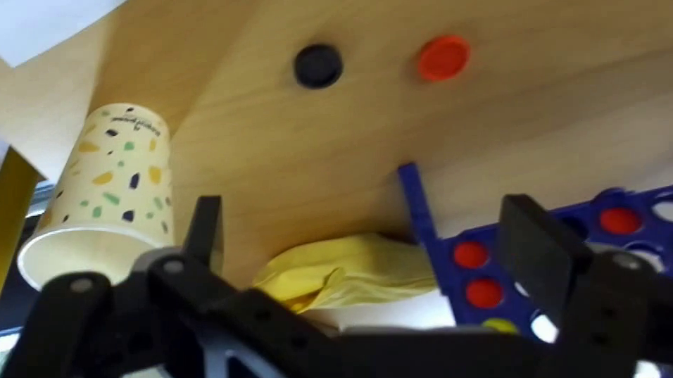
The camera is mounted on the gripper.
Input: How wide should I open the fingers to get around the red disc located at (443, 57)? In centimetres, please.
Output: Somewhere near 3.4cm.
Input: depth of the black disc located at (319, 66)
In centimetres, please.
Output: 32.5cm, roughly.
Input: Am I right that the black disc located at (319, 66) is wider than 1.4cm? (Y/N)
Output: Y
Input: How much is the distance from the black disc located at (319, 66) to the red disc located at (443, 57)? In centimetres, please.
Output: Looks like 7.9cm.
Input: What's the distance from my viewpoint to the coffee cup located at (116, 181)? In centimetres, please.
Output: Approximately 29.6cm.
